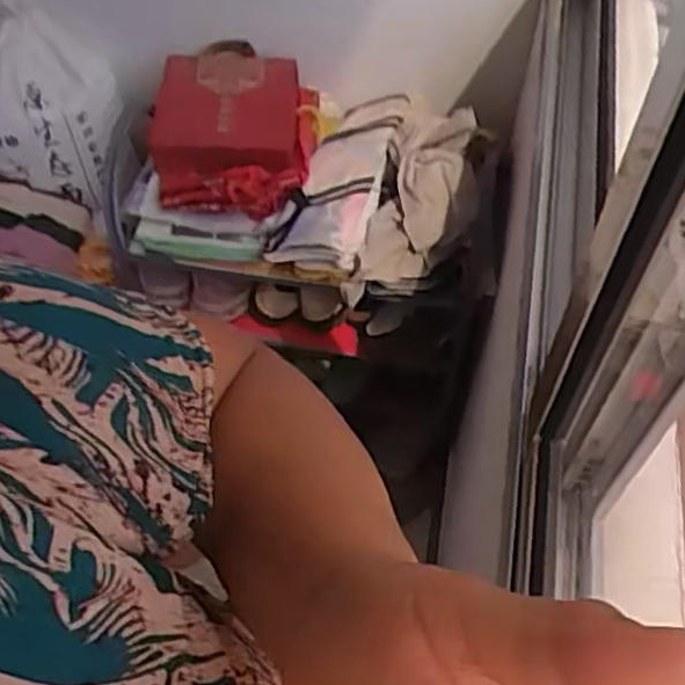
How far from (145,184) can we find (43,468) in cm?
91.6

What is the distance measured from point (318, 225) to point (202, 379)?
67.0 centimetres

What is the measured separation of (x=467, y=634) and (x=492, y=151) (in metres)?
0.90

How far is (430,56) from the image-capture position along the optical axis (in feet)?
4.18

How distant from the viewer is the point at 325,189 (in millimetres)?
1025

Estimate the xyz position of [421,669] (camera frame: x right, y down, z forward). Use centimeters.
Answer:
(1.8, 7.4, 17.7)

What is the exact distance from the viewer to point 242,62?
43.64 inches

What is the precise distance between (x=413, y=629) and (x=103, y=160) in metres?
1.11

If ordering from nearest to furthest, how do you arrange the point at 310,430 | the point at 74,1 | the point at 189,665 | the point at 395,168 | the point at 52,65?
the point at 189,665 < the point at 310,430 < the point at 395,168 < the point at 52,65 < the point at 74,1

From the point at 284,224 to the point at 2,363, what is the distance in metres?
0.79

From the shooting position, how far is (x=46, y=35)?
110.9cm

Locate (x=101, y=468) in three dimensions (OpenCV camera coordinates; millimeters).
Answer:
(-77, 40, 253)

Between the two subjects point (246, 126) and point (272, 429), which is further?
point (246, 126)

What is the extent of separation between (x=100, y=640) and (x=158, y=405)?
8.1 centimetres

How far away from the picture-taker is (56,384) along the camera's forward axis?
247 mm

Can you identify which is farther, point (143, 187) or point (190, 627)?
point (143, 187)

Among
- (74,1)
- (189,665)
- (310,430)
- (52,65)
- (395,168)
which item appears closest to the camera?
(189,665)

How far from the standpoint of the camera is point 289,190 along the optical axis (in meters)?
1.03

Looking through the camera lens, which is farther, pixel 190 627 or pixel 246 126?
pixel 246 126

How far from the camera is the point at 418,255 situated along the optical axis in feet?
3.10

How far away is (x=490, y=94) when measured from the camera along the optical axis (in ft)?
3.52

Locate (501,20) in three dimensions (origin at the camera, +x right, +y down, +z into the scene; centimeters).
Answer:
(23.5, -47.7, 116.8)

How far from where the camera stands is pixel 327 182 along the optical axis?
3.379 feet
